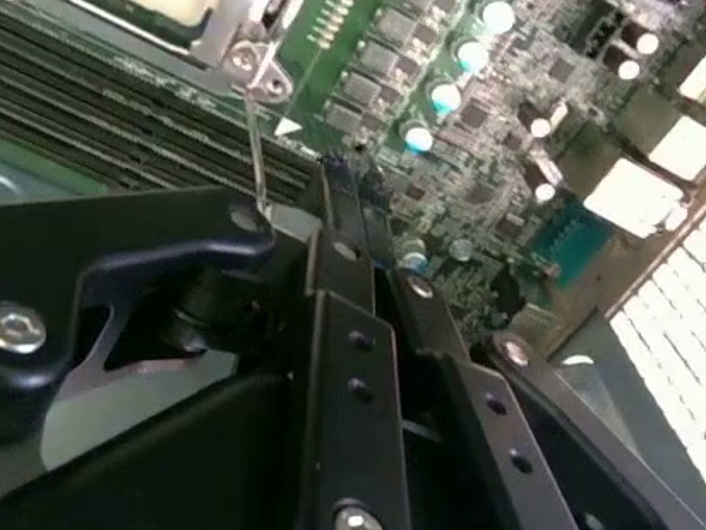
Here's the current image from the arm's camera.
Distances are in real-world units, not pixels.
The estimated distance from point (324, 328) to point (36, 249) is 1.5 inches.
From where the picture was taken, point (501, 282) is about 9.5 inches away.
Measured from the camera, point (324, 328) is 3.6 inches away.
A string stretched from point (355, 141) to point (696, 402) would measure 4.6 inches.
Looking at point (36, 249) and point (179, 182), what sits nearer the lens is point (36, 249).
The range from the camera to point (696, 402) is 6.8 inches.
